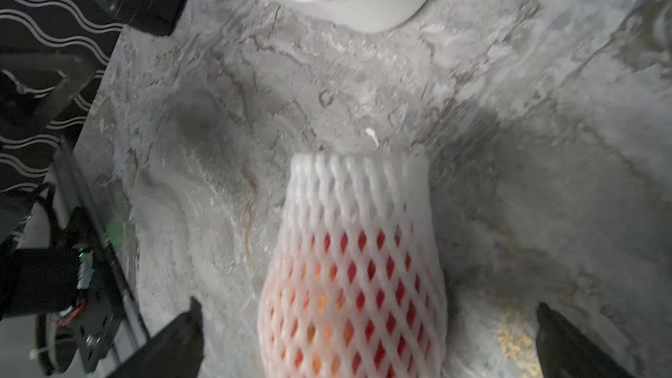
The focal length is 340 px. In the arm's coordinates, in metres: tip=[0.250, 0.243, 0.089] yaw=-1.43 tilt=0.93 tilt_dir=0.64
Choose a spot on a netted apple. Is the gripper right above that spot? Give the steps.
Netted apple: pixel (353, 299)
Going straight down, the gripper lands at: (441, 312)
Error right in the image ≈ -0.022 m
Error up in the image ≈ 0.005 m
Image right, in the arm's axes = (cos(yaw), sin(yaw)) = (cos(-1.43), sin(-1.43)) = (0.140, -0.990)
Image up, in the arm's axes = (-sin(yaw), cos(yaw)) = (0.990, 0.140)
Move = error right × image right + error up × image up = -0.022 × (0.140, -0.990) + 0.005 × (0.990, 0.140) = (0.002, 0.022) m
Target = tip + move = (0.250, 0.243) + (0.002, 0.022) = (0.252, 0.265) m
Distance to move = √(0.002² + 0.022²) = 0.022 m
Lined up (within 0.02 m)? 0.022 ≥ 0.02, so no
